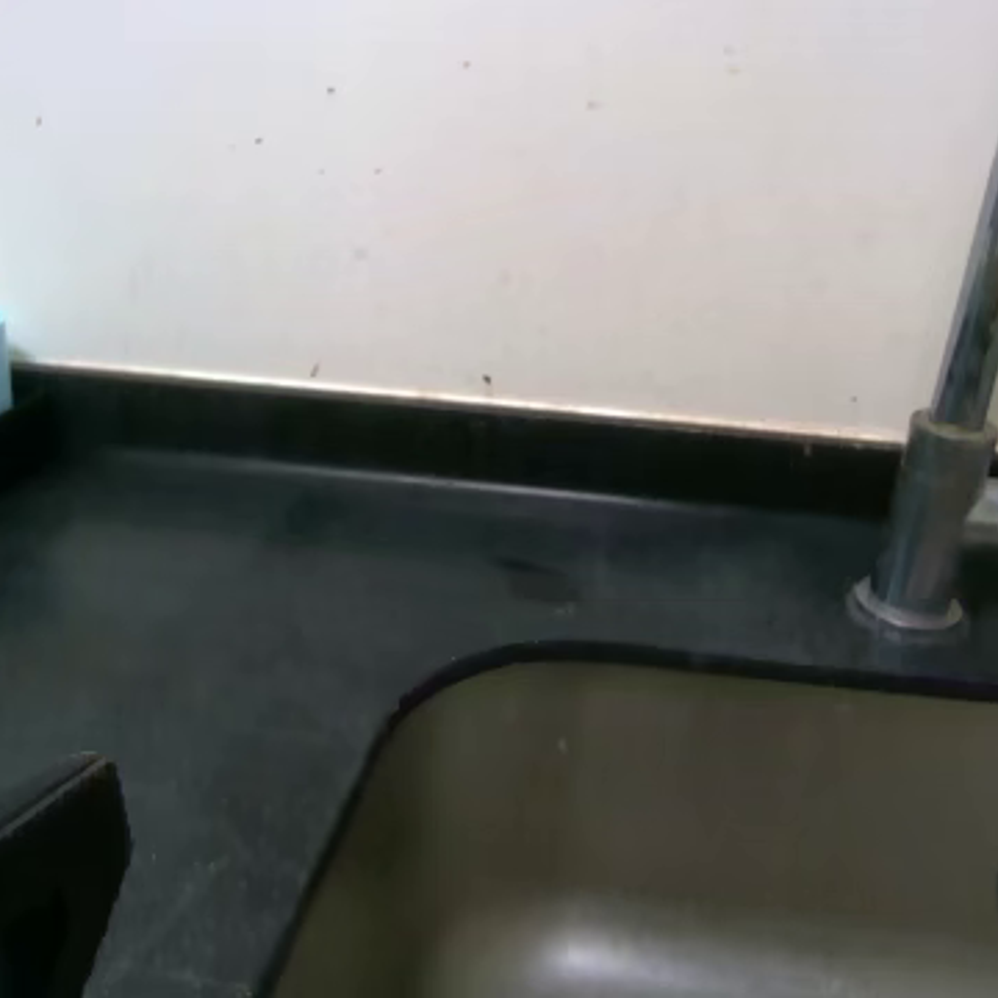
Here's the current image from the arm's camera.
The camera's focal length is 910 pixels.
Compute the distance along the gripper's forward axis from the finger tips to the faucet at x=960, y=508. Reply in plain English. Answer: Estimated 0.288 metres.
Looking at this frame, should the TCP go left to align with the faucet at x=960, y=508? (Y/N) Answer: N
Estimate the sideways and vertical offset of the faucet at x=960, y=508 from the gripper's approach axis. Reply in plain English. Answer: The gripper should go 0.172 metres right and 0.120 metres down.
